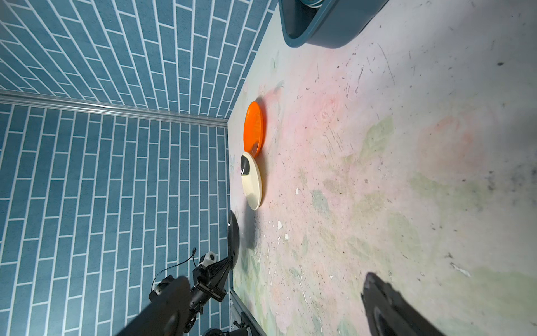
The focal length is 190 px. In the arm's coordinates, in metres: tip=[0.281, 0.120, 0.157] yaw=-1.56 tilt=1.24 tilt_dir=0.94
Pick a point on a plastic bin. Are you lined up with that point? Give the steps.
Plastic bin: at (293, 38)
Where the gripper would land if lowered vertically: (436, 252)
Offset right in the picture ≈ -0.079 m
Offset up in the picture ≈ 0.217 m
Picture right, in the arm's axes = (cos(yaw), sin(yaw)) = (cos(-1.56), sin(-1.56)) = (0.011, -1.000)
Picture up, in the arm's axes = (-sin(yaw), cos(yaw)) = (1.000, 0.011)
Move = offset right * picture right + offset up * picture up = -0.079 * (0.011, -1.000) + 0.217 * (1.000, 0.011) = (0.216, 0.081) m
Goal = tip + move = (0.281, 0.120) + (0.216, 0.081) = (0.497, 0.201) m
Length of the move = sqrt(0.216^2 + 0.081^2) = 0.231 m
Lined up (within 0.02 m)? 0.231 >= 0.02, so no
